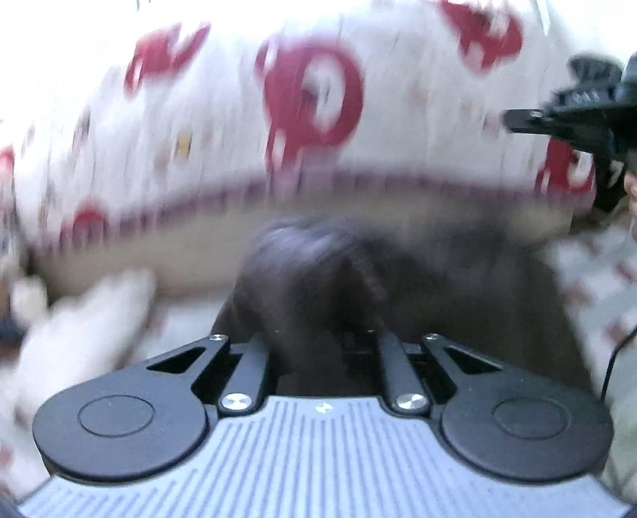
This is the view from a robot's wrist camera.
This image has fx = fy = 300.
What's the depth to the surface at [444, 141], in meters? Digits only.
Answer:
0.523
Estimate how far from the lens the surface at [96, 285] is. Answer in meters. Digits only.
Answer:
0.648
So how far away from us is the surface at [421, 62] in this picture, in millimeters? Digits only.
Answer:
445
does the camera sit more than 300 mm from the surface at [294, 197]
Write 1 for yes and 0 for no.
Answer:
1
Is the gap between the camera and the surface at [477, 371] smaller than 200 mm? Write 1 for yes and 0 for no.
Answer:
1
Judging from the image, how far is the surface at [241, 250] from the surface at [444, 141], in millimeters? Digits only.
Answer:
471
